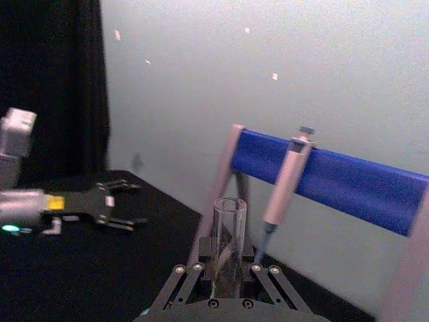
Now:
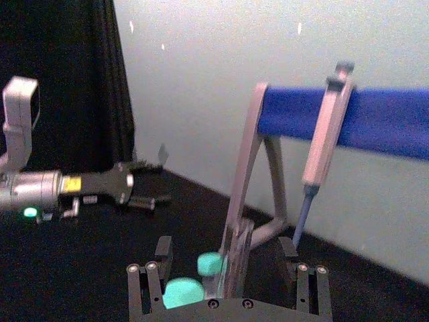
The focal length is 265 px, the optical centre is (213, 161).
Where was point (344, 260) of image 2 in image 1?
[294, 282]
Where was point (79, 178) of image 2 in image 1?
[61, 198]
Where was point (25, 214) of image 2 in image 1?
[5, 228]
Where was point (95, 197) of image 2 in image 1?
[76, 217]
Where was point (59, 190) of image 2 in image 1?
[42, 209]
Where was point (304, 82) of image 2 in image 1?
[275, 123]
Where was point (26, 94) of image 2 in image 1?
[25, 128]
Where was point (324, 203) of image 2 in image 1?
[282, 230]
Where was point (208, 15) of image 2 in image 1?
[195, 43]
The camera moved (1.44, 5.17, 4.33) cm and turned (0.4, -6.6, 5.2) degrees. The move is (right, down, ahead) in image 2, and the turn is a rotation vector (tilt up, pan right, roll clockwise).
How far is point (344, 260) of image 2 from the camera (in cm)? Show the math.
Match in image 1: (294, 282)
Lens distortion: small
Corrected for the turn = (294, 282) rotated by (-0.4, 6.6, -5.2) degrees = (341, 280)
Disparity in y = 280 - 260 = 20 px
Pixels from centre = 280 - 161 = 119 px
Depth = (focal length * move down - pixels from centre * move ahead) / disparity = (265 * 5.17 - 119 * 4.33) / 20 = (1370.05 - 515.27) / 20 = 854.78 / 20 = 42.7 cm
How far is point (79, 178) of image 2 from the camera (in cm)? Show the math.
Match in image 1: (61, 198)
Lens distortion: small
Corrected for the turn = (61, 198) rotated by (-0.4, 6.6, -5.2) degrees = (103, 209)
Disparity in y = 209 - 178 = 31 px
Pixels from centre = 209 - 161 = 48 px
Depth = (focal length * move down - pixels from centre * move ahead) / disparity = (265 * 5.17 - 48 * 4.33) / 31 = (1370.05 - 207.84) / 31 = 1162.21 / 31 = 37.5 cm
